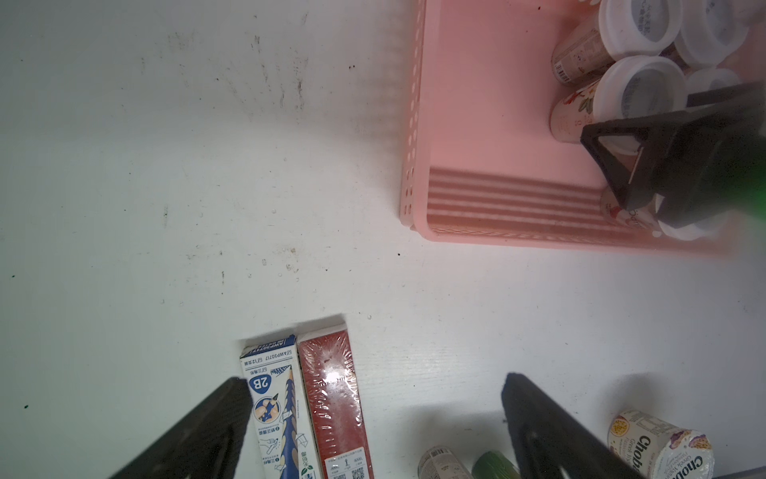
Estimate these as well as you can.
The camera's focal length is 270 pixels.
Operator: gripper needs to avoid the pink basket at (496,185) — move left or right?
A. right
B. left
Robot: B.
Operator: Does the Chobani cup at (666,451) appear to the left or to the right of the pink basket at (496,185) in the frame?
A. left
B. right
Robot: B.
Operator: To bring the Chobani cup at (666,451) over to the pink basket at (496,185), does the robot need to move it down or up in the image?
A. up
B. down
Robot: A.
